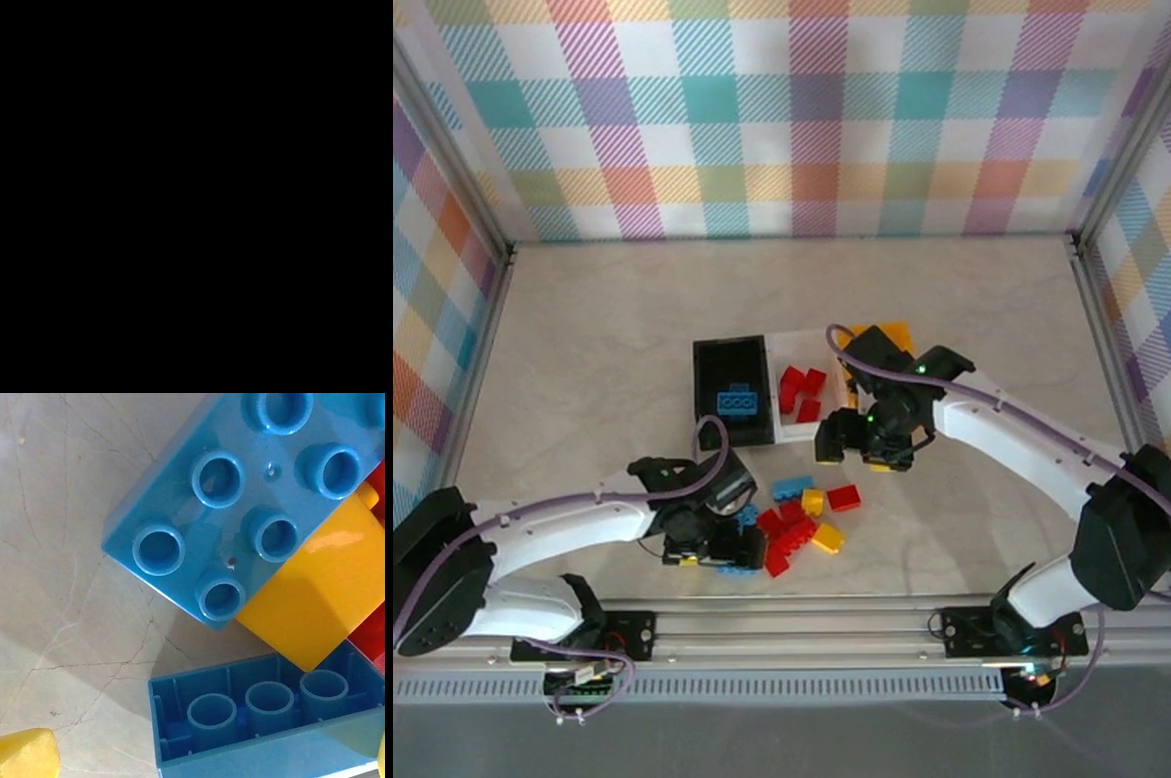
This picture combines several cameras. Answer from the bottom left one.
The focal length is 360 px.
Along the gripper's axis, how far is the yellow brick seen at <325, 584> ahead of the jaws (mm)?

Something like 10 millimeters.

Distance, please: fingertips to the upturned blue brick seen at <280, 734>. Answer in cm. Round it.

Close to 2 centimeters.

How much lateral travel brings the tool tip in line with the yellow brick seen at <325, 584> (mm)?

Roughly 25 millimeters to the right.

